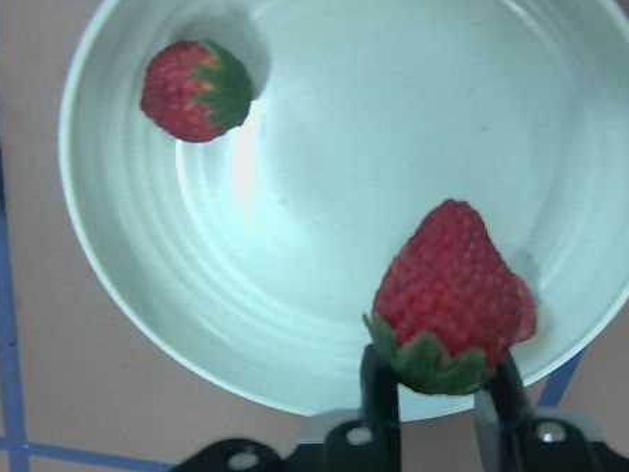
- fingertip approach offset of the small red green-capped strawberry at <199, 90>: 5 cm
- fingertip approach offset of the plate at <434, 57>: 7 cm
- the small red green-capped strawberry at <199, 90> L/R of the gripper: left
